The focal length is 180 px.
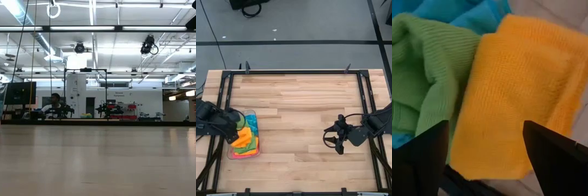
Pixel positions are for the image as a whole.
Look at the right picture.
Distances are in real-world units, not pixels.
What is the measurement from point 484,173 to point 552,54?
0.352 ft

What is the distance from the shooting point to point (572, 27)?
28.8 centimetres

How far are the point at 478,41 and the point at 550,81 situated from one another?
0.204 ft

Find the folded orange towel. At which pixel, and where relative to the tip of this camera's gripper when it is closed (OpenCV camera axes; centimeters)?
(526, 93), offset (2.8, -2.4, 2.6)

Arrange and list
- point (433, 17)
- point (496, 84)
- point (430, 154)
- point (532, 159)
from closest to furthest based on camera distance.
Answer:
1. point (430, 154)
2. point (532, 159)
3. point (496, 84)
4. point (433, 17)

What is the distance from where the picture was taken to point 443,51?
118mm

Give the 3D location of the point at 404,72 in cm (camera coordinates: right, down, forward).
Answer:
(-6.4, -1.9, 12.5)

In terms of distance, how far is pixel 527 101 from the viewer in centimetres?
13.7

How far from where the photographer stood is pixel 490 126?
133 mm

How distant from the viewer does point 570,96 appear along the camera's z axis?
0.471 feet

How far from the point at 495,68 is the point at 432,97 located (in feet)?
0.164

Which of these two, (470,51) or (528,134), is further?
(470,51)

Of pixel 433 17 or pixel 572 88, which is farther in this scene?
pixel 433 17

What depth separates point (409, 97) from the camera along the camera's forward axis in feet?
0.442

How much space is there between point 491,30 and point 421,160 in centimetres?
15.1

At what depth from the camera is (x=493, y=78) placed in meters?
0.128

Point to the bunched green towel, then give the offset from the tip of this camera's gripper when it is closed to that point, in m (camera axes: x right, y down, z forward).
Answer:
(407,82), offset (-0.063, -0.032, 0.020)

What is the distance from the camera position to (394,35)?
0.361ft

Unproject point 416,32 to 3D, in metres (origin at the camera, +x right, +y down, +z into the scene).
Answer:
(-0.047, -0.041, 0.108)
